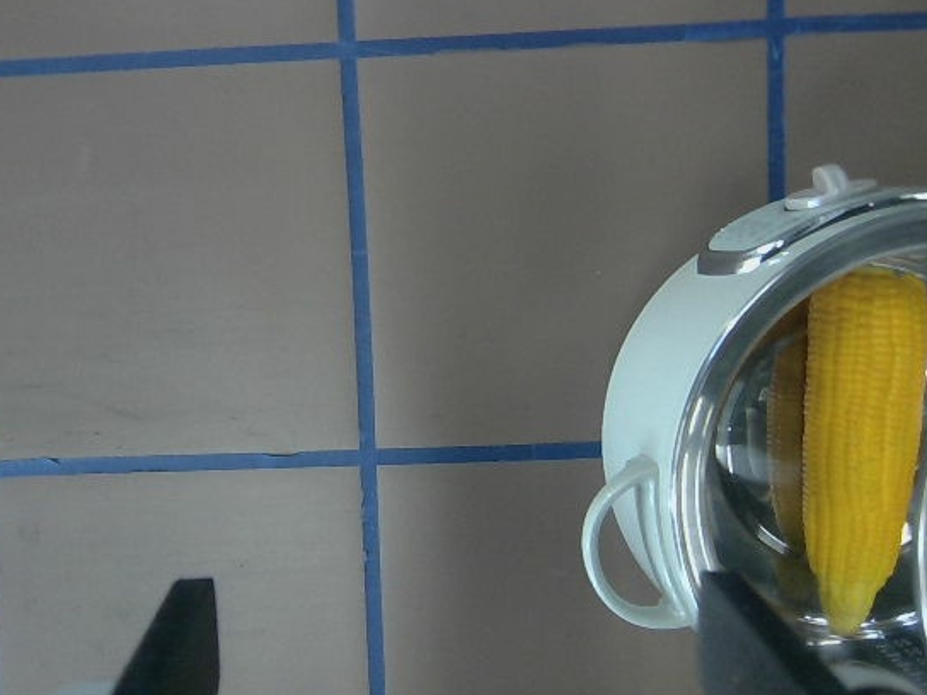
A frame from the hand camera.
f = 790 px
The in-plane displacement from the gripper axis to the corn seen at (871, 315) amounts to 21 cm right and 3 cm up.
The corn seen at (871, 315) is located 29 cm from the end effector's fingertips.
